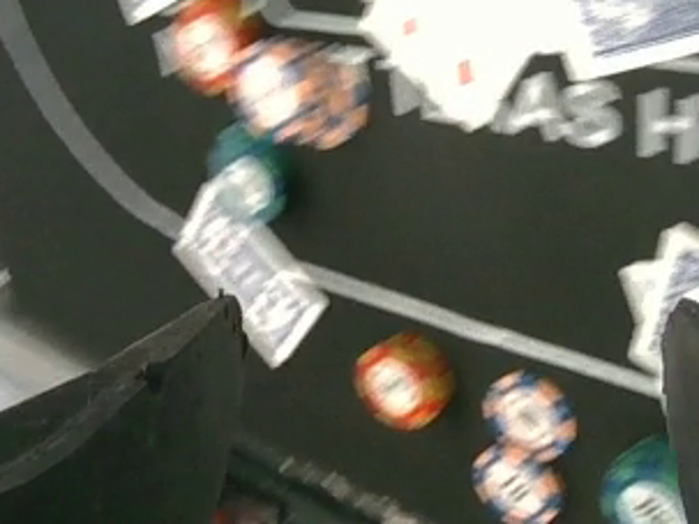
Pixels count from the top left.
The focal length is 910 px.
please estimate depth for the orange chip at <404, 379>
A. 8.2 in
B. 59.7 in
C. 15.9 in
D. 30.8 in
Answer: C. 15.9 in
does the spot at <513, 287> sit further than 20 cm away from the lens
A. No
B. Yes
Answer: B. Yes
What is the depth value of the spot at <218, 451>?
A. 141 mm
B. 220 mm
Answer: A. 141 mm
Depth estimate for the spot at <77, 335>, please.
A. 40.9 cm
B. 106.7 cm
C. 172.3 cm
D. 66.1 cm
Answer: D. 66.1 cm
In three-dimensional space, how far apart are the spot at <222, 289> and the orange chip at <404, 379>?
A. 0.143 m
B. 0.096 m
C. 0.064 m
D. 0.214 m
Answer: A. 0.143 m
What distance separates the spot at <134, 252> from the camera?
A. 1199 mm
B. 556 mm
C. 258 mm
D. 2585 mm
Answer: B. 556 mm
